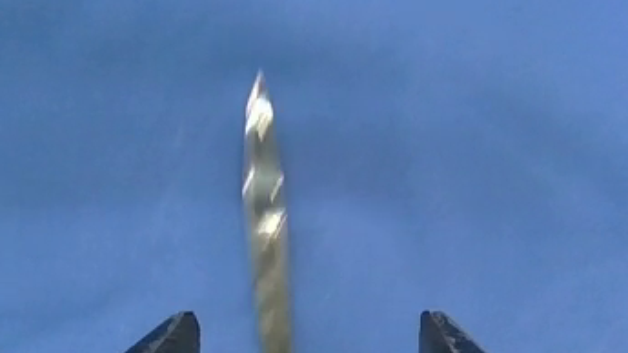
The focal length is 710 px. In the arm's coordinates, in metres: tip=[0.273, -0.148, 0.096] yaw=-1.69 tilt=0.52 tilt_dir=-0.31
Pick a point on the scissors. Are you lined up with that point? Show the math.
Scissors: pixel (270, 275)
Spot straight below the gripper: (293, 204)
Offset right in the image ≈ -0.007 m
Offset up in the image ≈ -0.024 m
Image right, in the arm's axes = (cos(yaw), sin(yaw)) = (cos(-1.69), sin(-1.69)) = (-0.119, -0.993)
Image up, in the arm's axes = (-sin(yaw), cos(yaw)) = (0.993, -0.119)
Move = offset right × image right + offset up × image up = -0.007 × (-0.119, -0.993) + (-0.024) × (0.993, -0.119) = (-0.023, 0.010) m
New position = tip + move = (0.273, -0.148) + (-0.023, 0.010) = (0.250, -0.138) m
Length of the move = √((-0.023)² + 0.010²) = 0.025 m
Lined up (within 0.02 m)? 0.025 ≥ 0.02, so no
